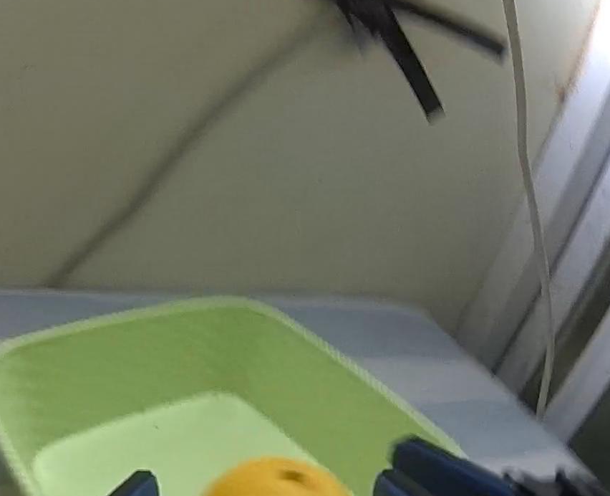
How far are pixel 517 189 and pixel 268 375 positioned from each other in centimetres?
37.2

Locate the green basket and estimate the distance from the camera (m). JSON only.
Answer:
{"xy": [23, 410], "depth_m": 0.190}

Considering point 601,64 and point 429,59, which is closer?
point 429,59

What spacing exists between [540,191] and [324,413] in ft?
1.218

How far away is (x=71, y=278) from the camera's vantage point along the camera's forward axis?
36.8 centimetres

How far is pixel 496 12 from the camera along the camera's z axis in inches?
16.49

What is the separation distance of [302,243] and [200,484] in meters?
0.253

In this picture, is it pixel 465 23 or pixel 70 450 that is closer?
pixel 70 450

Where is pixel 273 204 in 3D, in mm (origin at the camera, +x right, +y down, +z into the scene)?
(-24, -34, 417)

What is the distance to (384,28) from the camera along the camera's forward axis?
37.9cm

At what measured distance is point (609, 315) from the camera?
0.434 m

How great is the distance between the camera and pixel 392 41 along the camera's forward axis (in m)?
0.389

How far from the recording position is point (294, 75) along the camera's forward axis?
1.234 feet

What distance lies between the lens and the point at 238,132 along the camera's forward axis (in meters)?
0.378

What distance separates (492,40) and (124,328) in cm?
38.6

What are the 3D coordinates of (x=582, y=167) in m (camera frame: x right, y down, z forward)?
(0.281, -0.094, 0.491)

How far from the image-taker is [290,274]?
0.456 m
